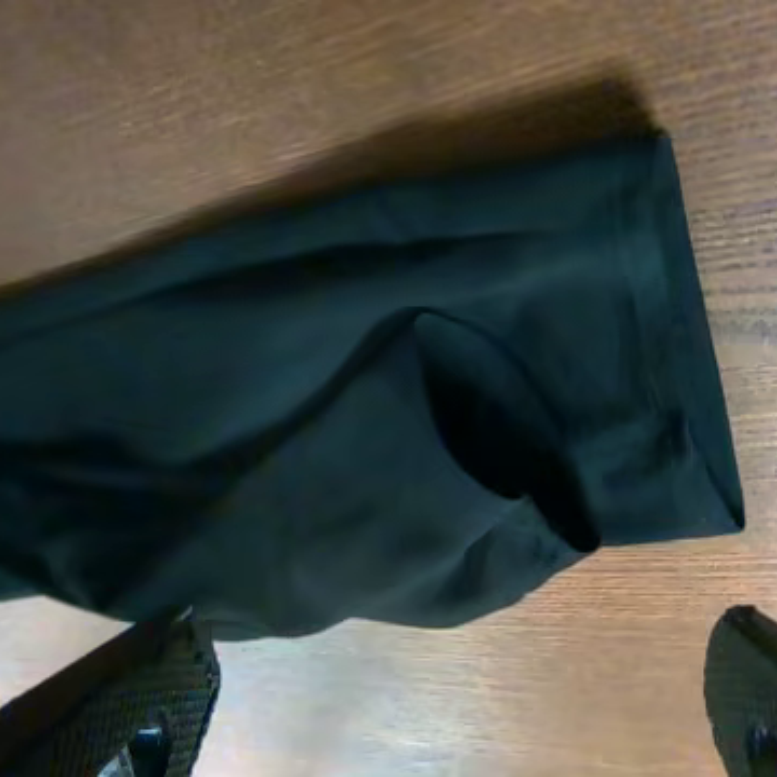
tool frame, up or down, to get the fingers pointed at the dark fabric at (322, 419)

down

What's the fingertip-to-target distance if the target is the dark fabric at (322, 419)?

142 mm

